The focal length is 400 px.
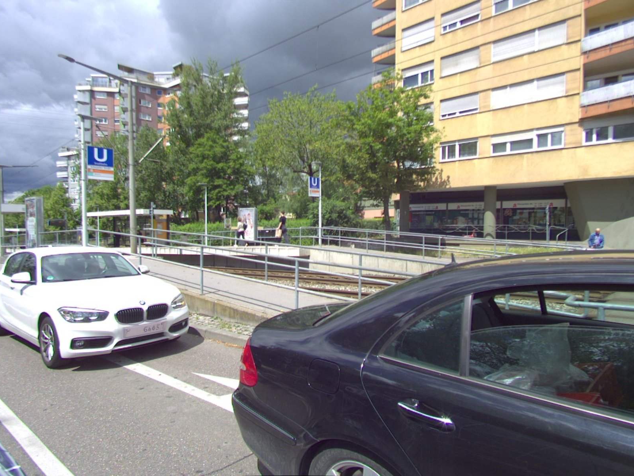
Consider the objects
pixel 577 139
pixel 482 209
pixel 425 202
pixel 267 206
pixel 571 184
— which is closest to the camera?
pixel 577 139

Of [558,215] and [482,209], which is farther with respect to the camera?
[482,209]

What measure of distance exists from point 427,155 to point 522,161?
5.52 meters

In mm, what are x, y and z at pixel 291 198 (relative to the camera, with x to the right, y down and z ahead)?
(-3785, -5659, 58143)

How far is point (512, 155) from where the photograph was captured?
950 inches

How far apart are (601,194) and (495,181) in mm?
5271

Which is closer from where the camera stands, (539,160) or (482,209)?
(539,160)

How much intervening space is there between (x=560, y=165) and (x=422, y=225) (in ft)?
35.9

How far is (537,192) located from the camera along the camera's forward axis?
27.1 m

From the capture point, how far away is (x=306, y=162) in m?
38.3

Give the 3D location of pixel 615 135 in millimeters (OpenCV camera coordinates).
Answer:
(15179, -5053, 21090)

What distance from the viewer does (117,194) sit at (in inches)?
2141

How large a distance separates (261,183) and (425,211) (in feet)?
153

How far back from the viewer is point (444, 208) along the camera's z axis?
30.5 m

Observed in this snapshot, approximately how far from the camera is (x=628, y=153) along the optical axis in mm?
20727

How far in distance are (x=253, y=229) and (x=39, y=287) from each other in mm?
17470

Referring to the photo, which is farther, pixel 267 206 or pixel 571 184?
pixel 267 206

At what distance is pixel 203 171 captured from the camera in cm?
5174

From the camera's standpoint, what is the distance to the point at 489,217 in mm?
25994

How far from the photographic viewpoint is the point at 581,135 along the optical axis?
22097 mm

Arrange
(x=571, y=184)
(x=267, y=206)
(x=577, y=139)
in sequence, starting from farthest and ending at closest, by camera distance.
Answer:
(x=267, y=206) > (x=571, y=184) > (x=577, y=139)

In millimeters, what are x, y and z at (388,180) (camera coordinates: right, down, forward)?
(4320, -3407, 24435)

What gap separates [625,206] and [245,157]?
1679 inches
